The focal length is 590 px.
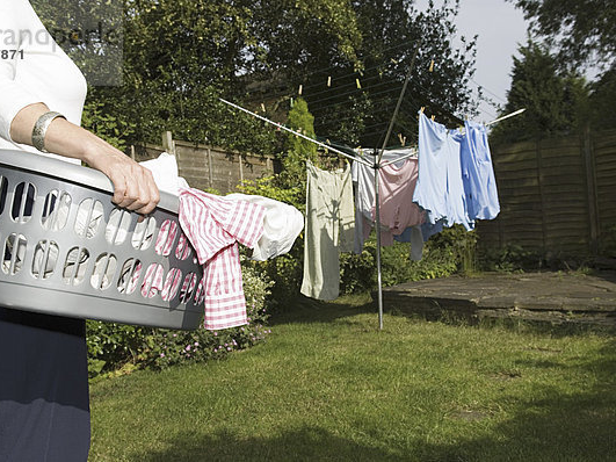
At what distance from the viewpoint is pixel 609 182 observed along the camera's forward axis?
10012 mm

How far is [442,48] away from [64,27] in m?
10.3

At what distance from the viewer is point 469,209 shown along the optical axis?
5.88 m

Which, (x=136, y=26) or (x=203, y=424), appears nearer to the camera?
(x=203, y=424)

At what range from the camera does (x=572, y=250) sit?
10.2 meters

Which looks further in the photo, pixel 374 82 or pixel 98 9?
pixel 374 82

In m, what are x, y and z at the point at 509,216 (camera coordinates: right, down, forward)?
(3.64, -0.26, 10.79)

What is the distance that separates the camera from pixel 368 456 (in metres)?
2.70

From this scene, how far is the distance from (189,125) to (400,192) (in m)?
4.69

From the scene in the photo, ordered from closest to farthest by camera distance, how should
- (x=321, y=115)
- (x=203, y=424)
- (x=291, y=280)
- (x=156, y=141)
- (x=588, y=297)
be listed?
(x=203, y=424) < (x=588, y=297) < (x=291, y=280) < (x=156, y=141) < (x=321, y=115)

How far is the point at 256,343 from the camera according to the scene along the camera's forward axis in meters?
5.47

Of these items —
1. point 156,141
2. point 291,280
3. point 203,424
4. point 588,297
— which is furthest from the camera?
point 156,141

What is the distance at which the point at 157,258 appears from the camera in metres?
1.11

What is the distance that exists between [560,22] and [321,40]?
505 centimetres

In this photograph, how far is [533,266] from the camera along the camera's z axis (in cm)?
1021

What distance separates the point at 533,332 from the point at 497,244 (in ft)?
18.6

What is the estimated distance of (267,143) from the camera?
987cm

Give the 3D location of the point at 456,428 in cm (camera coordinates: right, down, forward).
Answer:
(75, 99, 300)

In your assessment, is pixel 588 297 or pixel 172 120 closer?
pixel 588 297

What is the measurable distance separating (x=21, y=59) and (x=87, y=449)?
0.75 meters

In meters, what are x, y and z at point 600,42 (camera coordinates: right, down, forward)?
(5.98, -3.86, 12.27)

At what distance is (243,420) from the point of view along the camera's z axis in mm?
3298

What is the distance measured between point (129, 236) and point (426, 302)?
5916mm
